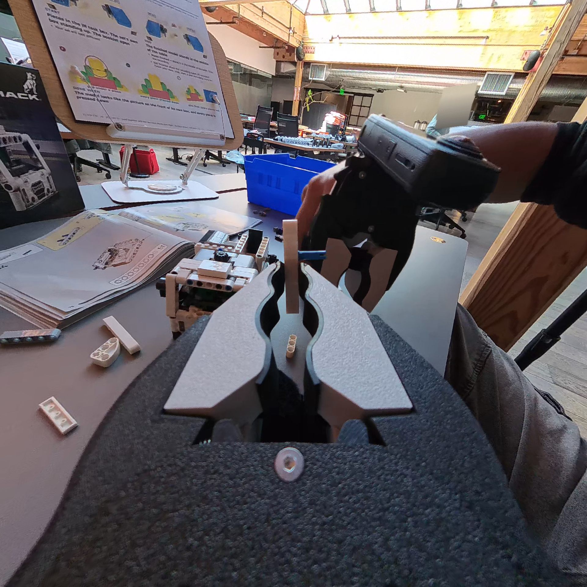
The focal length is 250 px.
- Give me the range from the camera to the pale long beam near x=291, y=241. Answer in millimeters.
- 136 millimeters.
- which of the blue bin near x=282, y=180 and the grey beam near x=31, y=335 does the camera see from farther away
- The blue bin.
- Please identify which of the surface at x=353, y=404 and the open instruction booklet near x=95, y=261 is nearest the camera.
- The surface at x=353, y=404.
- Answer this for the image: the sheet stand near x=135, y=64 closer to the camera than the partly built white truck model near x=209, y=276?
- No.
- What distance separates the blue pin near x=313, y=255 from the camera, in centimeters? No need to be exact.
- 15 centimeters.
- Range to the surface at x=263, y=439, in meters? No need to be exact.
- 0.17 meters.
